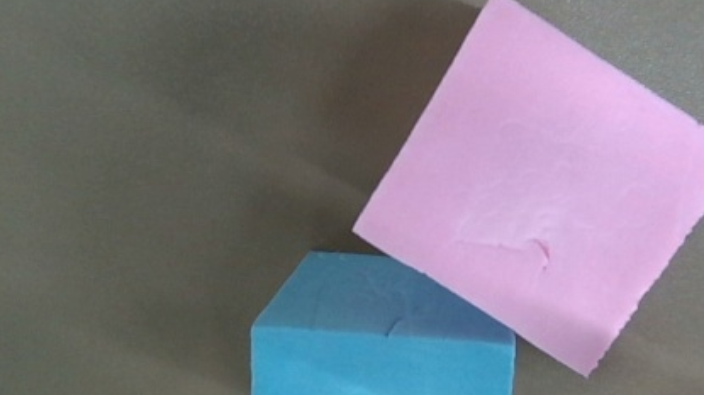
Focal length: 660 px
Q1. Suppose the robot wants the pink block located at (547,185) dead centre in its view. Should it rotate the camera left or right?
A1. Right

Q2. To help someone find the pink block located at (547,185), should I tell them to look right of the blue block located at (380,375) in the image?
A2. Yes

